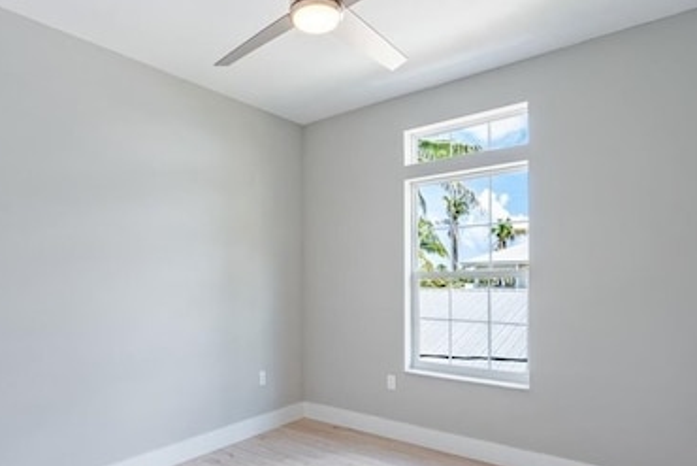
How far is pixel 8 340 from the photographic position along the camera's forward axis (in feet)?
7.22

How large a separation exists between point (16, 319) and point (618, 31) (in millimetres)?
3655

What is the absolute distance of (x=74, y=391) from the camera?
8.02 ft

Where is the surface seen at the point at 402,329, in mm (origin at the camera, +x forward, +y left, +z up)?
(3686, -381, -759)

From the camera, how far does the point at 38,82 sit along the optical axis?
2481 mm

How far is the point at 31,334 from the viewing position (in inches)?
90.4

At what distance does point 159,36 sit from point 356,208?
76.3 inches

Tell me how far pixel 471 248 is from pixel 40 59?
9.64ft

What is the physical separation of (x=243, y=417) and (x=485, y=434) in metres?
1.75

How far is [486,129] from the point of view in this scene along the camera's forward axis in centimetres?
353

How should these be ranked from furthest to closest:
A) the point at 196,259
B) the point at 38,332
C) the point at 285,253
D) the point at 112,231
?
the point at 285,253 > the point at 196,259 > the point at 112,231 > the point at 38,332

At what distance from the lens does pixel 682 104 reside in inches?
112

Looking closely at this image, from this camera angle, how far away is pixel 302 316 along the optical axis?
4225 mm

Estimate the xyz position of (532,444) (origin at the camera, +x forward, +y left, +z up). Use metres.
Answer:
(3.04, -1.12, -1.34)

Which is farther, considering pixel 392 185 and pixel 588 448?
pixel 392 185

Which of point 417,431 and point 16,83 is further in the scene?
point 417,431

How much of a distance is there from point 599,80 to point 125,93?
2822 mm

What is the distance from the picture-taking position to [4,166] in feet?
7.50

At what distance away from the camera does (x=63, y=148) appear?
8.39 feet

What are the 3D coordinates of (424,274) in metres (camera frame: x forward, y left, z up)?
(3.74, -0.55, -0.34)

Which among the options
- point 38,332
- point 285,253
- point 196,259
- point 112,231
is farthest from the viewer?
point 285,253

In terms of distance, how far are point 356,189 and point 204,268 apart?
1423mm

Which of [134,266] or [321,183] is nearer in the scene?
[134,266]
